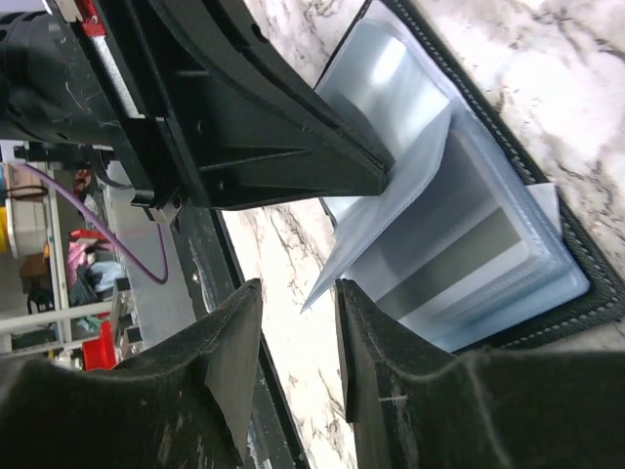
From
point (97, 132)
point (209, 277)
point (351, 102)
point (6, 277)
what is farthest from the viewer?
point (6, 277)

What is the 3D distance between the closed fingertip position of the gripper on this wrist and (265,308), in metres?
0.165

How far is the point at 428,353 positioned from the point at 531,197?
79mm

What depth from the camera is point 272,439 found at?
1.064 ft

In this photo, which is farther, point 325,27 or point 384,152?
point 325,27

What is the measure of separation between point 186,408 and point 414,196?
0.351 ft

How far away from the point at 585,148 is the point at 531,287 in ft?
0.154

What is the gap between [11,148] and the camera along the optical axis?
13.73 inches

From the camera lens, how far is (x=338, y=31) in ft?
0.652

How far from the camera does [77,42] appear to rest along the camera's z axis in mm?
119

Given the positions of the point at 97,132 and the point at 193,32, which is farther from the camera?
the point at 97,132

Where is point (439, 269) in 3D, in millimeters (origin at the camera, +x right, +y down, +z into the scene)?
(51, 13, 156)

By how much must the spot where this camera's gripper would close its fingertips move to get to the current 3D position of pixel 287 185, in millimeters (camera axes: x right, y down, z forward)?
(-7, -43, 24)

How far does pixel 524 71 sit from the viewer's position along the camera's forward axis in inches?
4.97

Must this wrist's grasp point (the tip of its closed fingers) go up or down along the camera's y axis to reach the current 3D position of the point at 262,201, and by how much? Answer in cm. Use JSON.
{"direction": "up", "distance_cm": 3.6}

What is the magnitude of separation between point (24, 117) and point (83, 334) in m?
2.320

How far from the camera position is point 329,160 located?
0.160 meters

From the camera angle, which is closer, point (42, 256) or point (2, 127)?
point (2, 127)

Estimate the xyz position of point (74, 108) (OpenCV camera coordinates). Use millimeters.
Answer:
(-97, -52, 152)

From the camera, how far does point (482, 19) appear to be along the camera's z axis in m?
0.136

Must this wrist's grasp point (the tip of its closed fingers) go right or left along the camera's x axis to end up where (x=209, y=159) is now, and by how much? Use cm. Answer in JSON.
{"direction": "left", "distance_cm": 3.9}

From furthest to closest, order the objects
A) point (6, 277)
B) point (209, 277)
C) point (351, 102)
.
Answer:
point (6, 277) > point (209, 277) > point (351, 102)

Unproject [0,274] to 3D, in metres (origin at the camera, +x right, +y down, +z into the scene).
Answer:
(-1.671, 0.195, 2.004)

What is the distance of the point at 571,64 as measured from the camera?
115 mm

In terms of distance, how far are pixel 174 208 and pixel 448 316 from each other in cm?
12.6

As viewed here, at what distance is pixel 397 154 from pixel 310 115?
46mm

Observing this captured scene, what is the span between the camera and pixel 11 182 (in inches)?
79.96
